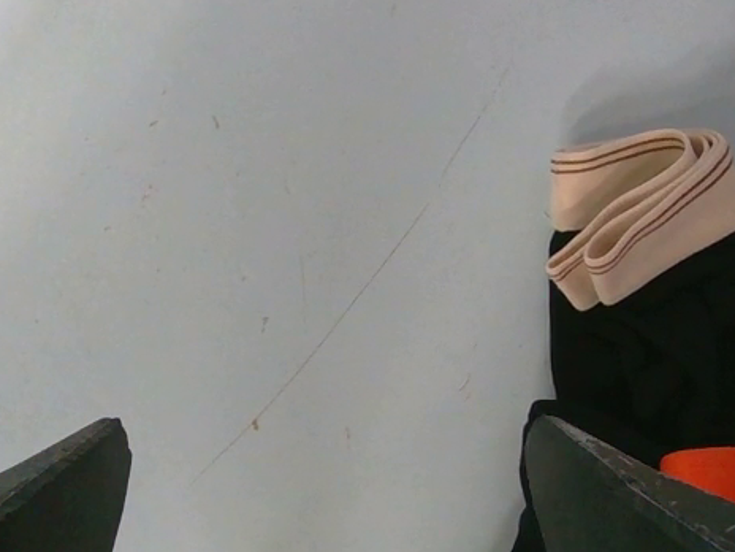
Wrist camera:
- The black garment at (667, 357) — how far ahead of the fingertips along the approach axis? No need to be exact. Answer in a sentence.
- The approach depth from the fingertips to the black garment at (667, 357) is about 9 cm.
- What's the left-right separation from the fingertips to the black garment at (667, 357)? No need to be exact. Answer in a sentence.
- In the left-right direction, the black garment at (667, 357) is displaced from the claw by 14 cm to the right.
